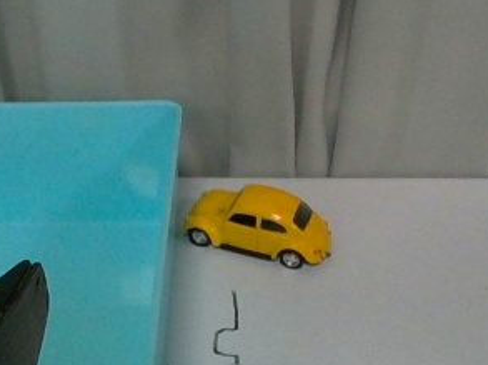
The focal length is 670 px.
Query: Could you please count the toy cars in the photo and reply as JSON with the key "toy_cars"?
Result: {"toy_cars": 1}
Query: Longest side of the yellow beetle toy near 260,229 — how long (cm)? Return JSON.
Result: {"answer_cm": 10.1}
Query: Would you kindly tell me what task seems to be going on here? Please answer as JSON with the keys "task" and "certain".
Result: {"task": "possibly picking up the small object on the table and placing it in the blue container", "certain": false}
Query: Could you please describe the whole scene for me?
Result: A yellow toy car sits on a white surface, beside a large light-blue object that looks like a bin or tray on the left. Pale grey curtains hang behind, and a thin dark jagged line is visible on the surface in front of the car. A dark shape, possibly part of the gripper, shows at the left edge.
Query: Determine whether the yellow beetle toy near 260,229 is wider than 2.7 cm. Return JSON.
Result: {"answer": true}
